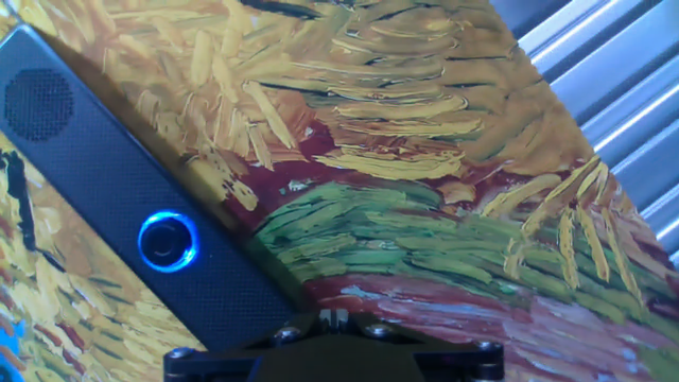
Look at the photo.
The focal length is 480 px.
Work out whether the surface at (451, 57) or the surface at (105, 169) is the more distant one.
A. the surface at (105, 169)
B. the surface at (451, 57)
B
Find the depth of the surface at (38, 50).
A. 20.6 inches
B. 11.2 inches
B
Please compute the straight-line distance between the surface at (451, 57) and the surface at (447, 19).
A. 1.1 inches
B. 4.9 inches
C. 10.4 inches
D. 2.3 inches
A
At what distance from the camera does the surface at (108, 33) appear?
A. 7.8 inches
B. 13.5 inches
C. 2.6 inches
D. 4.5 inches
B
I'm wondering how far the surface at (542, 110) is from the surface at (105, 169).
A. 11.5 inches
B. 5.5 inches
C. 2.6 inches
A
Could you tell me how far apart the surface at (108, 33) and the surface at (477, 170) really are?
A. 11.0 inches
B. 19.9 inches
A
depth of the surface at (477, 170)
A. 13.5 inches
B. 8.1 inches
A
